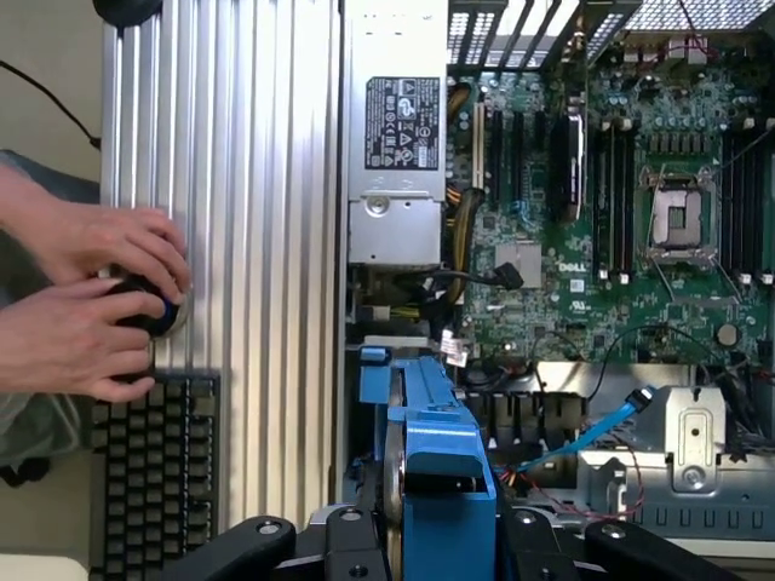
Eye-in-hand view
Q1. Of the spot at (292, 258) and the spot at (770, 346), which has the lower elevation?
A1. The spot at (292, 258).

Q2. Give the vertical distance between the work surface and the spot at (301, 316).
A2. 0.000 m.

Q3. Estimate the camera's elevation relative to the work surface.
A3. 0.497 m.

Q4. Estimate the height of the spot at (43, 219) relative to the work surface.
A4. 0.085 m.

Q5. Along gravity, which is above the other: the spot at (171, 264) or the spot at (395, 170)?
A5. The spot at (395, 170).

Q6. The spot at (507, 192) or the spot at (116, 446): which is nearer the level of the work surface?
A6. The spot at (507, 192).

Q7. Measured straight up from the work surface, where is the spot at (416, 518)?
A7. 0.399 m.

